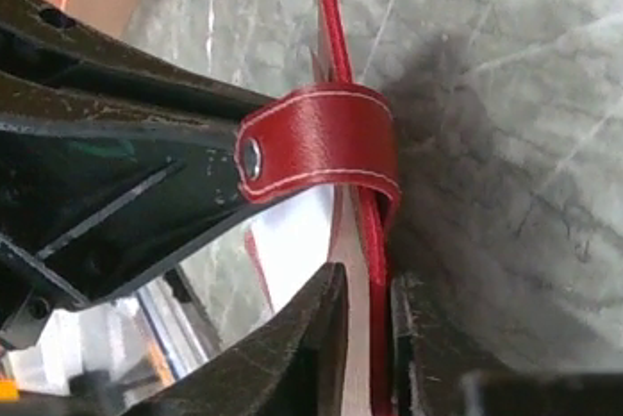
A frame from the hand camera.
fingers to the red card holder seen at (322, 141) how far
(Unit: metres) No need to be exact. 0.03m
